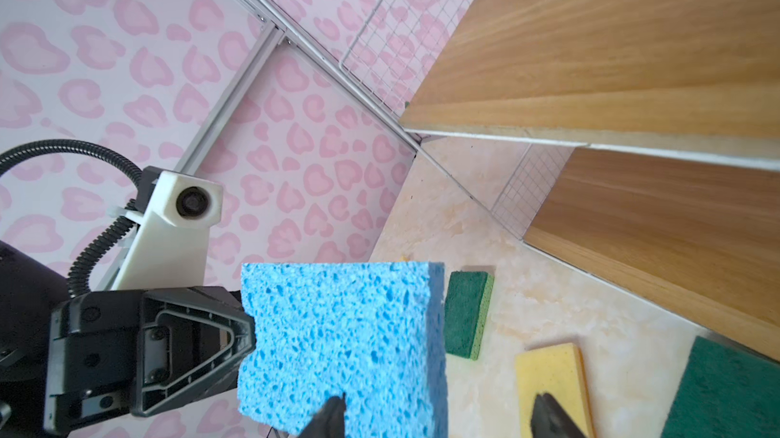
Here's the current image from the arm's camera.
[request] Suppose you list the objects from nearest to farthest relative to the camera. Is the green sponge seen at (469, 284) listed later than the blue sponge seen at (348, 322)?
[reply] Yes.
[request] With view-space z negative in front of the camera, would the green sponge seen at (469, 284) or the blue sponge seen at (348, 322) have a z of greater magnitude? Answer the green sponge seen at (469, 284) or the blue sponge seen at (348, 322).
[reply] The green sponge.
[request] When a scanner sweeps this picture from top to bottom, does it reach the yellow sponge seen at (549, 368) earlier than the green sponge seen at (469, 284)?
[reply] No.
[request] Between the green sponge seen at (469, 284) and the blue sponge seen at (348, 322), which would max() with key set to pixel x return, the green sponge seen at (469, 284) or the blue sponge seen at (348, 322)?
[reply] The green sponge.
[request] In pixel coordinates with the origin at the top-left and y increasing downward, which has the smaller y value: the yellow sponge seen at (549, 368) or the green sponge seen at (469, 284)?
[reply] The green sponge.
[request] Is the gripper's right side, from the camera's view, the side facing the green sponge seen at (469, 284)?
[reply] Yes.
